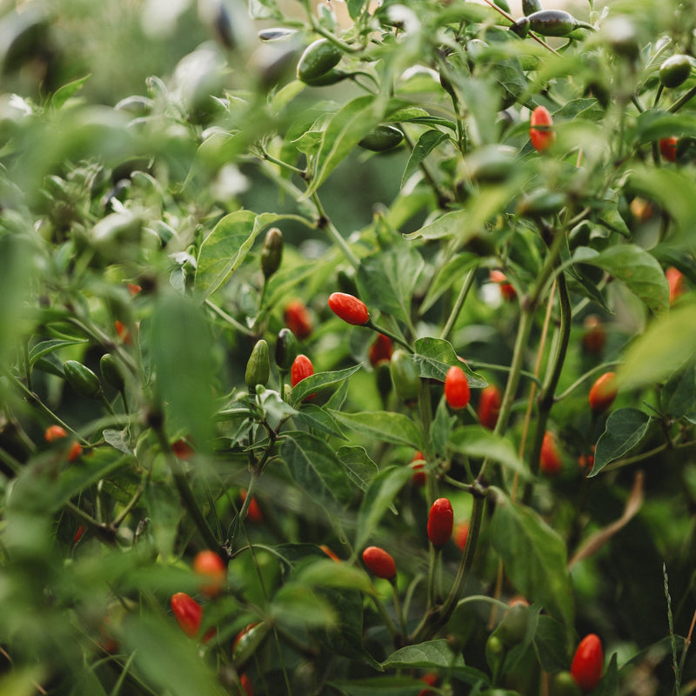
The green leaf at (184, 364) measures 1.7 cm across.
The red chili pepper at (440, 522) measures 1.0 cm across.
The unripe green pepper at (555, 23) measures 1.1 cm across.
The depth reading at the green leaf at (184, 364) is 28.6 cm.
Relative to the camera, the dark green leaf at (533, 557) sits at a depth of 32.3 cm.
